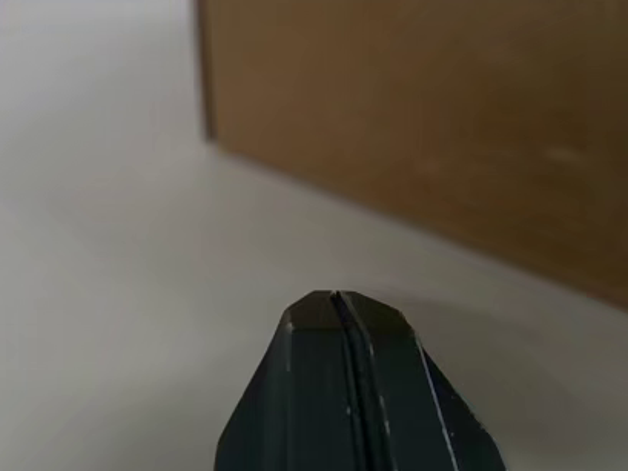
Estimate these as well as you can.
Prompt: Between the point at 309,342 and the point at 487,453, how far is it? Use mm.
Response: Close to 23 millimetres.

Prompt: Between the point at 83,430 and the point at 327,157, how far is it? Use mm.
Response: Close to 72 millimetres.

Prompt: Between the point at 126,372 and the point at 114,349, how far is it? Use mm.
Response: Close to 6 millimetres.

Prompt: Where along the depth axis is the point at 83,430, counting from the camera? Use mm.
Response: 87 millimetres or so.

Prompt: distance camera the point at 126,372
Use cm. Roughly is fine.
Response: The point at 126,372 sits about 10 centimetres away.

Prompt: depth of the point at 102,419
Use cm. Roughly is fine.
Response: Close to 9 centimetres.

